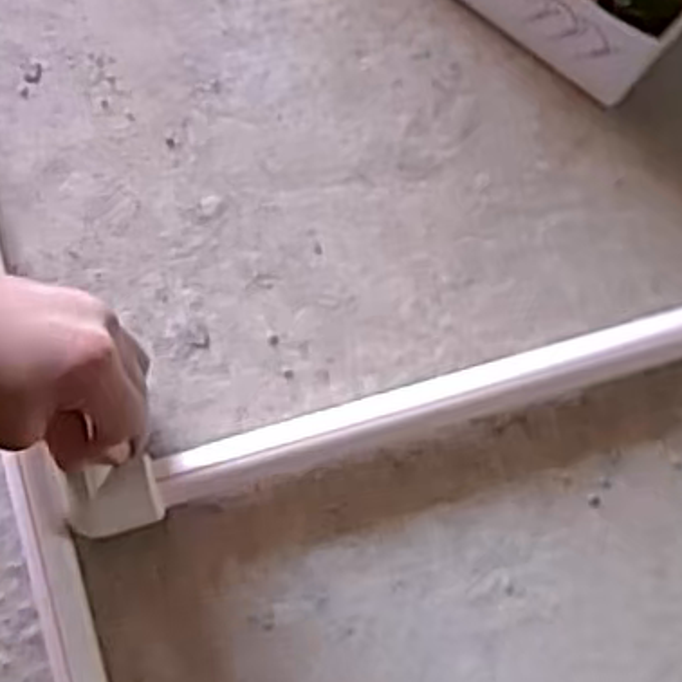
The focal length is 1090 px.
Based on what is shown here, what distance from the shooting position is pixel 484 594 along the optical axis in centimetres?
59.3

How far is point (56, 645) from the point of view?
57.2 centimetres

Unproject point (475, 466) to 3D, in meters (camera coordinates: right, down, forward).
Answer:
(0.073, 0.068, 0.605)

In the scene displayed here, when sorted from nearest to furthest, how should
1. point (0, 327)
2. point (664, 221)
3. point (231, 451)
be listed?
1. point (0, 327)
2. point (231, 451)
3. point (664, 221)

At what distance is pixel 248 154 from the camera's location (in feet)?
2.071

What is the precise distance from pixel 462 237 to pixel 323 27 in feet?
0.503

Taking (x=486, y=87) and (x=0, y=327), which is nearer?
(x=0, y=327)

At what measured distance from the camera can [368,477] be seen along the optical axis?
0.599 m

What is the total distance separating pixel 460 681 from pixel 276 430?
16.0 cm

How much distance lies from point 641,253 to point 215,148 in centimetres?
25.2

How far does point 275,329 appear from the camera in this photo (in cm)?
61.3

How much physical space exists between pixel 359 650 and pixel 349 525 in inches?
2.50

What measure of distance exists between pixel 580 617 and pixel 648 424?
0.110 metres

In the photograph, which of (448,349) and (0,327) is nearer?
(0,327)

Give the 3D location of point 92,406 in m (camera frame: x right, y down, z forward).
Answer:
(-0.114, 0.030, 0.497)

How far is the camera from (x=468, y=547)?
1.959 ft

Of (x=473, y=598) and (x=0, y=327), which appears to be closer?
(x=0, y=327)

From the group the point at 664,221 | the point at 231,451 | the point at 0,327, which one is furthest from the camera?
the point at 664,221

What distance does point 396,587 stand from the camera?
1.934 ft

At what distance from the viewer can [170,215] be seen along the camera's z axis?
0.621 meters

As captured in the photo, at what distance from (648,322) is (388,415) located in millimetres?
152

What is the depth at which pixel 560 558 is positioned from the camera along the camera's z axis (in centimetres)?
60.0

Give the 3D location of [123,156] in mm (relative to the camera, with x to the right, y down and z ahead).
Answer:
(-128, -108, 625)
